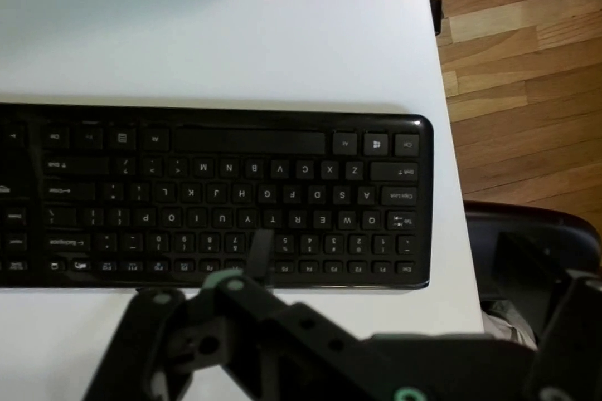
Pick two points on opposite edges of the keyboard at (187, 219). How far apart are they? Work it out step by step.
Physical span ≈ 13.6 cm
Endpoints: (187, 287), (189, 108)
Apparent span = √((189 - 187)² + (287 - 108)²) = 179 px
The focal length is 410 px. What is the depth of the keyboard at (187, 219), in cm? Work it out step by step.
Distance = focal length · physical span / apparent span = 410 · 13.6 / 179 = 31.2 cm
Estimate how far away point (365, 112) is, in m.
0.314
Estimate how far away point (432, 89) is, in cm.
32.4
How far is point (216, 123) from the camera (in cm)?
30.9
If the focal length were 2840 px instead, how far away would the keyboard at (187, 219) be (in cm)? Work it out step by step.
Distance = focal length · physical span / apparent span = 2840 · 13.6 / 179 = 215.8 cm
